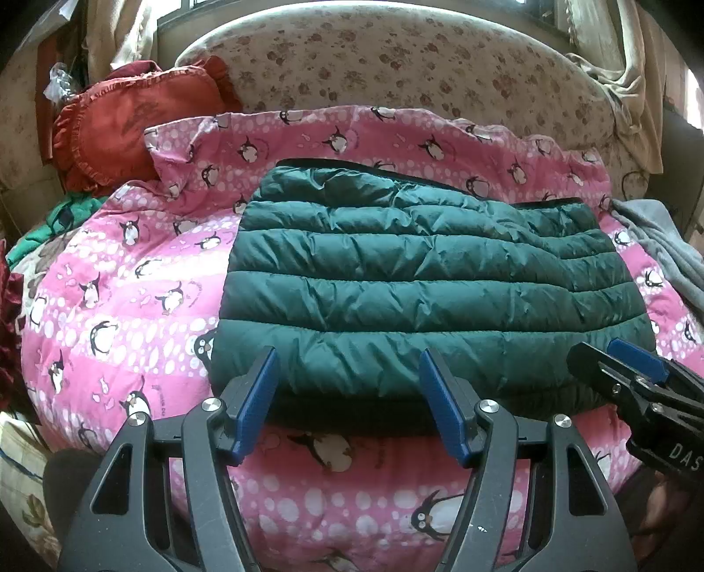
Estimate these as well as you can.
the pink penguin quilt at pixel (123, 308) camera depth = 26.6 cm
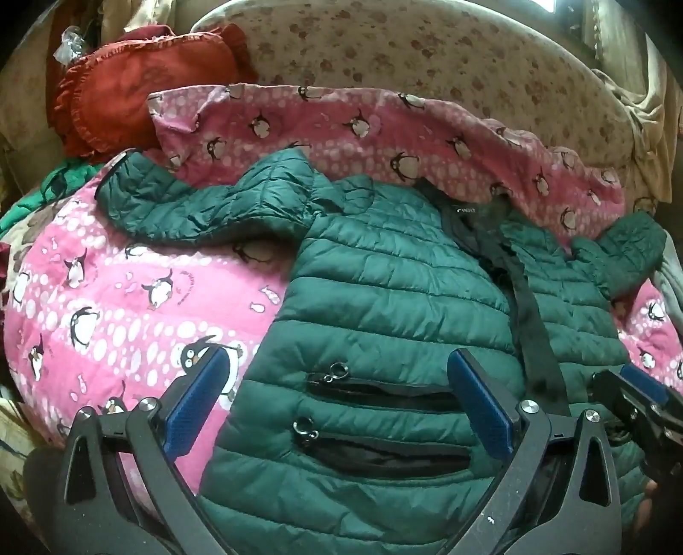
the spot at pixel (463, 372) camera depth = 9.3 cm
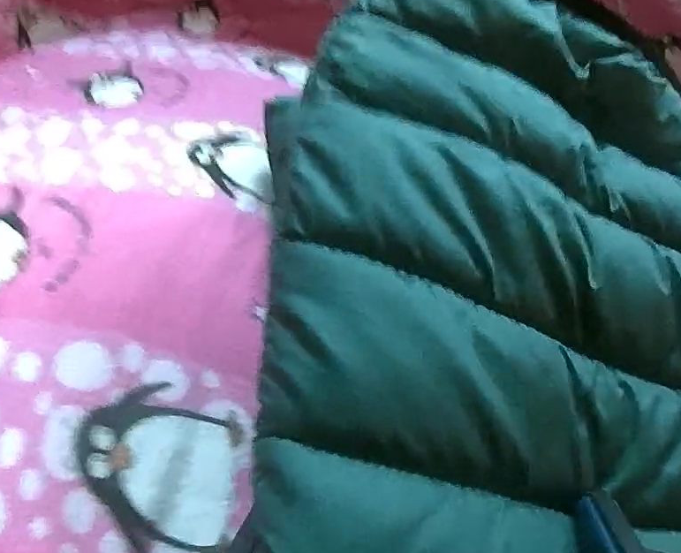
the dark green quilted puffer jacket at pixel (529, 287) camera depth = 11.8 cm
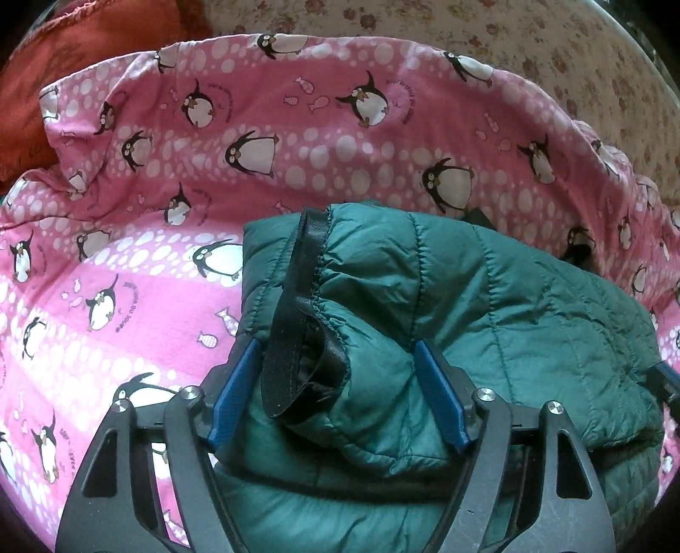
the green quilted jacket at pixel (488, 306) camera depth = 11.7 cm
